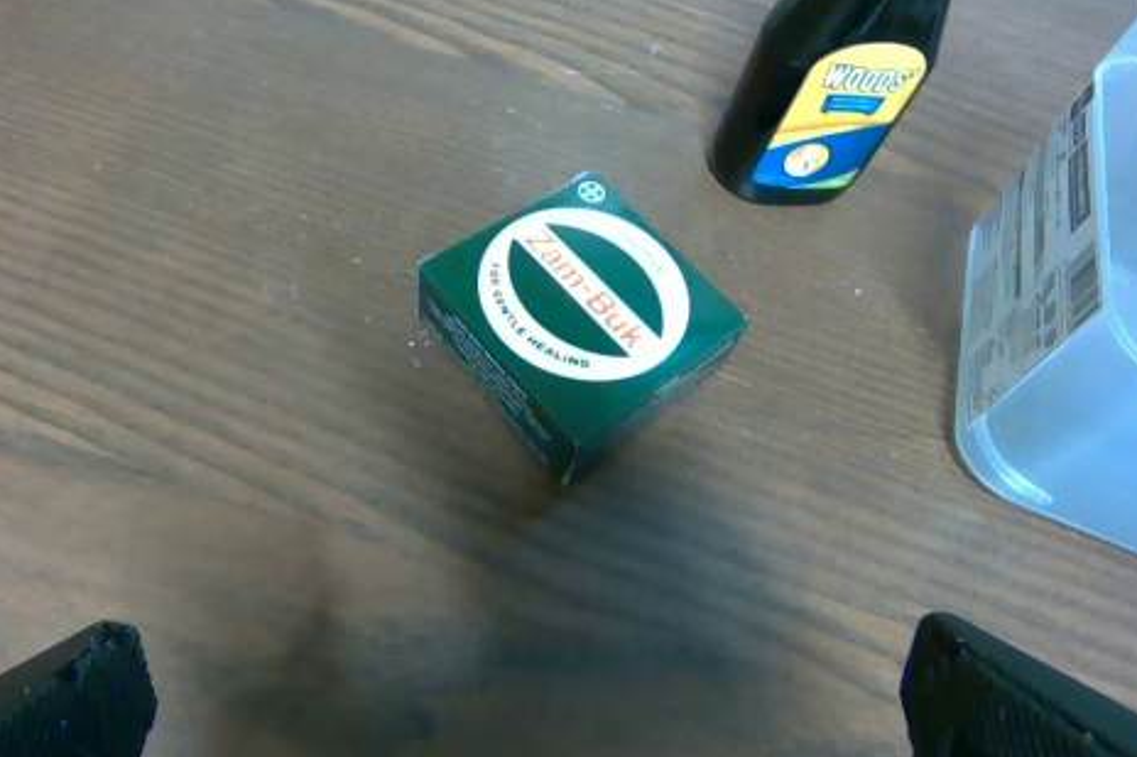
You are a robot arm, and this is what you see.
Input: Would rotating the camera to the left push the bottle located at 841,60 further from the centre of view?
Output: yes
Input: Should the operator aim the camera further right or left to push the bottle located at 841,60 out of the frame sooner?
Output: left
